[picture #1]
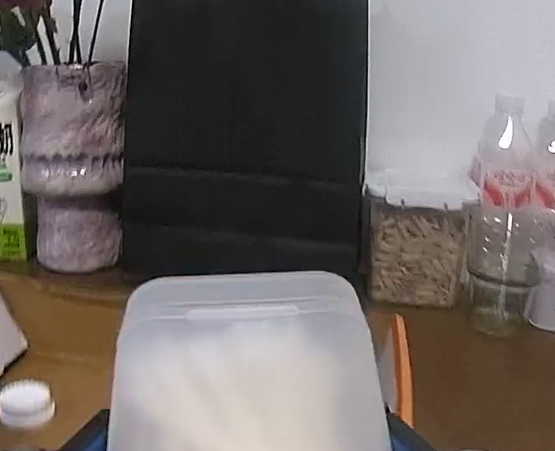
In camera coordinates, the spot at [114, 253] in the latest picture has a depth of 28.1 inches.
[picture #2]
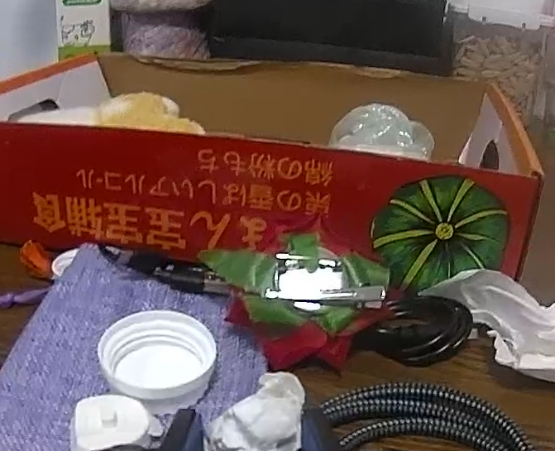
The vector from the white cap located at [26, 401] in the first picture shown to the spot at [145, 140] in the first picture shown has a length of 13.0 inches.
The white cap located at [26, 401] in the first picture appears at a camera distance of 15.2 inches.
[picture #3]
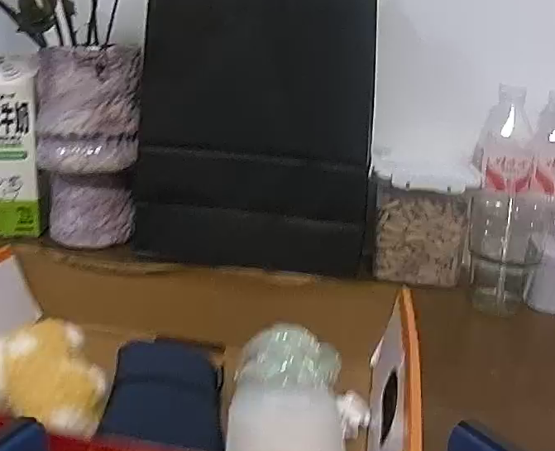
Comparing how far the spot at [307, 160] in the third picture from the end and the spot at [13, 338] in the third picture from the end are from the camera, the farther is the spot at [307, 160] in the third picture from the end.
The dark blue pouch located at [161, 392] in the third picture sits 13.9 inches from the camera.
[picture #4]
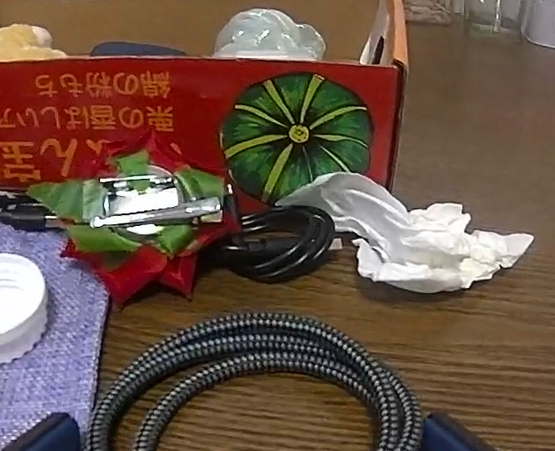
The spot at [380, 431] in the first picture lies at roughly 4.4 inches from the camera.
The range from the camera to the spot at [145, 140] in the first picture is 25.1 inches.
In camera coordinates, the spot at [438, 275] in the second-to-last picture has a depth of 25.5 inches.
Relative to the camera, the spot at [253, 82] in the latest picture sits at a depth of 8.9 inches.
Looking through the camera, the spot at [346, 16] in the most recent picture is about 16.6 inches away.
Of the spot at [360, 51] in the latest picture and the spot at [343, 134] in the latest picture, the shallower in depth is the spot at [343, 134] in the latest picture.
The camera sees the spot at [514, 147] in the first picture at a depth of 25.1 inches.
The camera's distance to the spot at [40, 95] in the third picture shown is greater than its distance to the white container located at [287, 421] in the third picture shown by 13.7 inches.
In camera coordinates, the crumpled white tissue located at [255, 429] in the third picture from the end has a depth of 5.0 inches.
